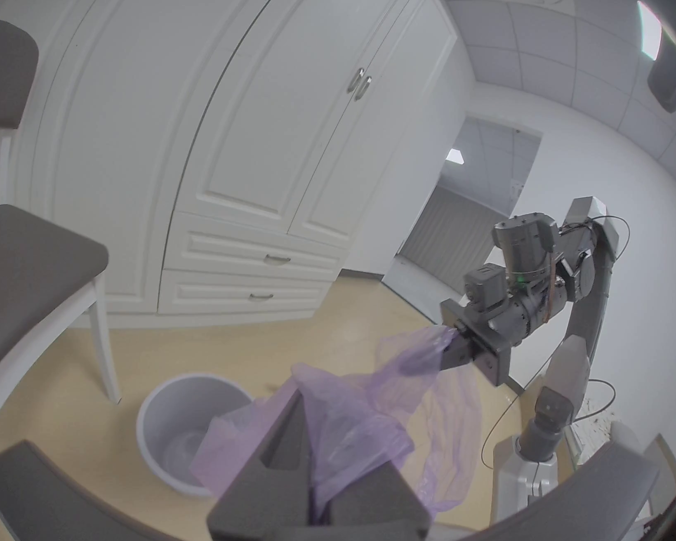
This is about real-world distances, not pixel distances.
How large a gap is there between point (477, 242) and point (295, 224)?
6526mm

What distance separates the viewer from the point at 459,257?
602.4 cm

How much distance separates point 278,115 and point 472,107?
9.205 ft

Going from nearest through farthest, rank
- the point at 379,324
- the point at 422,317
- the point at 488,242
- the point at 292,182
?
the point at 292,182, the point at 379,324, the point at 422,317, the point at 488,242

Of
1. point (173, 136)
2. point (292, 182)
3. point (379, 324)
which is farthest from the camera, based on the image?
point (379, 324)

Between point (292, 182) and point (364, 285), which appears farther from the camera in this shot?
point (364, 285)

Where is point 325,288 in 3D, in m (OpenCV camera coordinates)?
(-0.065, 0.092, 1.123)

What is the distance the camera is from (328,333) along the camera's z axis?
45.37 inches

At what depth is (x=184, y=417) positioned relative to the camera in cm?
34.4

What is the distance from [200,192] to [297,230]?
0.38 meters

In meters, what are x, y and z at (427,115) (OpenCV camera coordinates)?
(0.883, -1.476, 1.722)

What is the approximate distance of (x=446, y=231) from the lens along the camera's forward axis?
20.626ft

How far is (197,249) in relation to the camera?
567 millimetres

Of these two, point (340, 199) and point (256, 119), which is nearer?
point (256, 119)

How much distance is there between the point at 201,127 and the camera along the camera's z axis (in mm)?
407

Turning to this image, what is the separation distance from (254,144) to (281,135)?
9.2 cm

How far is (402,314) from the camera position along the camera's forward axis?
2047 millimetres

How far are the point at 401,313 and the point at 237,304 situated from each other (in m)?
1.64

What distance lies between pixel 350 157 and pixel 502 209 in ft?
21.05

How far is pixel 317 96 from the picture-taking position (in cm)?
55.2

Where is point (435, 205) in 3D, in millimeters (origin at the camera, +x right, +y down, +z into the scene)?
(3141, -2068, 6481)

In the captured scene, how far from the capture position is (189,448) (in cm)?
34.7
